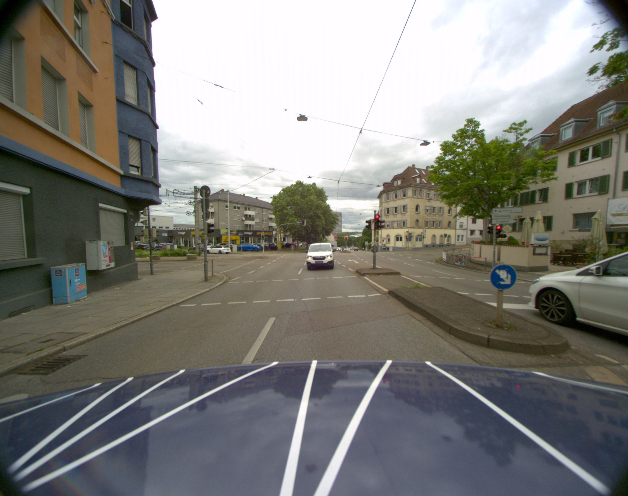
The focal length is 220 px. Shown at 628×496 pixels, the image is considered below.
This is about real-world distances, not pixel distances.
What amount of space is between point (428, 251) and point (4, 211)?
4948cm

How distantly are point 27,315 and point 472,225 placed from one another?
216ft

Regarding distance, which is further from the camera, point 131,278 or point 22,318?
point 131,278

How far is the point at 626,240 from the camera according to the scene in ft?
55.1

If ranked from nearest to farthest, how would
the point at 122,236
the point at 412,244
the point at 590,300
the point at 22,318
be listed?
the point at 590,300 < the point at 22,318 < the point at 122,236 < the point at 412,244

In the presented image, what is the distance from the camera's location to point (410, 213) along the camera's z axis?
44461 mm

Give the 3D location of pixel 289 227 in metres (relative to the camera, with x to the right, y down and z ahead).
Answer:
(-5.66, -4.95, 47.75)

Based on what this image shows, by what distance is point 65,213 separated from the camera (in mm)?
6702

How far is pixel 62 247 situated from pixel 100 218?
9.28 ft

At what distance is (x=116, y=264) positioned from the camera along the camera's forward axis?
31.5 feet

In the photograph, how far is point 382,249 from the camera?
52.0 metres

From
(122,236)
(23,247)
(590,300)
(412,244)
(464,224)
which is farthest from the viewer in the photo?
(464,224)

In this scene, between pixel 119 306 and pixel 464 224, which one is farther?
pixel 464 224

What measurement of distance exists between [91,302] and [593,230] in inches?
1133

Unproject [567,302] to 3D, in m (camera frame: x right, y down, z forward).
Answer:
(4.42, 0.91, 3.86)

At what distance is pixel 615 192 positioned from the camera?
17377mm

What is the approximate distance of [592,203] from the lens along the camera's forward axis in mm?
18823

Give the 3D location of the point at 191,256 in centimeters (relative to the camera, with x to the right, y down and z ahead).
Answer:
(-1577, 77, 2800)

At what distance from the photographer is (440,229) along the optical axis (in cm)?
4839

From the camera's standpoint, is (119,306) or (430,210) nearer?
(119,306)

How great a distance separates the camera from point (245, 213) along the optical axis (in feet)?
208

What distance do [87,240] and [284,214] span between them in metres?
43.9

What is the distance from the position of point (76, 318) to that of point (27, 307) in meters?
1.08
